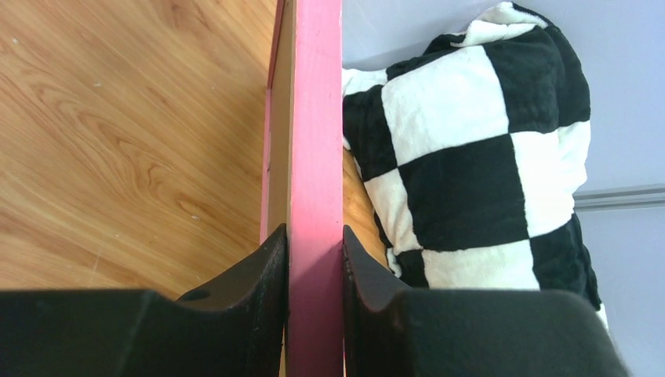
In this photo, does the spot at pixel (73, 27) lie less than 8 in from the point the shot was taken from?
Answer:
no
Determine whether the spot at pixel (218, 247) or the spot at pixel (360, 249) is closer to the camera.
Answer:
the spot at pixel (360, 249)
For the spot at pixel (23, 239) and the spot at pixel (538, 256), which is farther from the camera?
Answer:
the spot at pixel (538, 256)
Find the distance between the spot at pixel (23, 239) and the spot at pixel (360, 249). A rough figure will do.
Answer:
around 12 in
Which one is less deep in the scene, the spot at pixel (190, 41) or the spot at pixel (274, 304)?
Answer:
the spot at pixel (274, 304)
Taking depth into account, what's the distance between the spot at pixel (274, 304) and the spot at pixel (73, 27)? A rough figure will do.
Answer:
around 15 in
